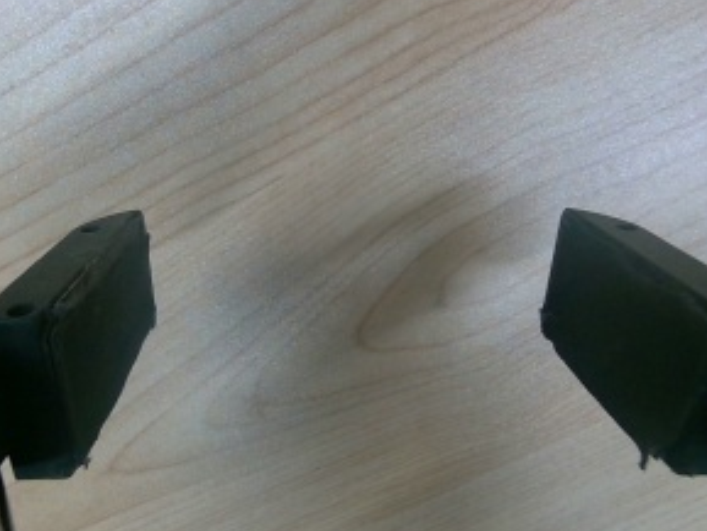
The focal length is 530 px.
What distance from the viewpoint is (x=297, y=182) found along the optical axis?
0.123 m

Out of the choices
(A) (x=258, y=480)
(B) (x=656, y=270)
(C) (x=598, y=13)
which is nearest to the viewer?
(B) (x=656, y=270)

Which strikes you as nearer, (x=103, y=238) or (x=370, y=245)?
(x=103, y=238)

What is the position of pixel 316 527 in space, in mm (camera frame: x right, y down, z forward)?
(-10, 71, 145)

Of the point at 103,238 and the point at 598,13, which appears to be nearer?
the point at 103,238

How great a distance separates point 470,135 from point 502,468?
3.34 inches

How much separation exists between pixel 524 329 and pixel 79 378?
10.0 centimetres

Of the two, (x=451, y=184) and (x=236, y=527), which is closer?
(x=451, y=184)

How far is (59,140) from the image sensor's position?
4.70 inches

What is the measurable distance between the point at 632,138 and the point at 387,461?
97 mm

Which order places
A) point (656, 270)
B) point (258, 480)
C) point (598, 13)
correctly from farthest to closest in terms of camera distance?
point (258, 480), point (598, 13), point (656, 270)

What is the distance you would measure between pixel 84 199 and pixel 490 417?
0.114 m

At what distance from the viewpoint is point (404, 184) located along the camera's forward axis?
0.406 ft

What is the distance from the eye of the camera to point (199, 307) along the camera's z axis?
130mm

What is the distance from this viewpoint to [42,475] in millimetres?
73

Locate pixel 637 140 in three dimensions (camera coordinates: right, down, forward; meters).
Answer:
(0.063, -0.028, 0.122)

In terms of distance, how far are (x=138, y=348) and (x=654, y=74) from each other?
122 millimetres

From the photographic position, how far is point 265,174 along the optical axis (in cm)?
12.2

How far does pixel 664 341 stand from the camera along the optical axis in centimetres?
7.7

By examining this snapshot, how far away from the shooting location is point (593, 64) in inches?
4.66

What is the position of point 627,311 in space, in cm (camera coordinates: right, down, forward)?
(4.2, 0.7, 8.4)

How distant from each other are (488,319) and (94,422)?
0.296 feet

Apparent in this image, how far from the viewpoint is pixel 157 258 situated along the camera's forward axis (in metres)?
0.127
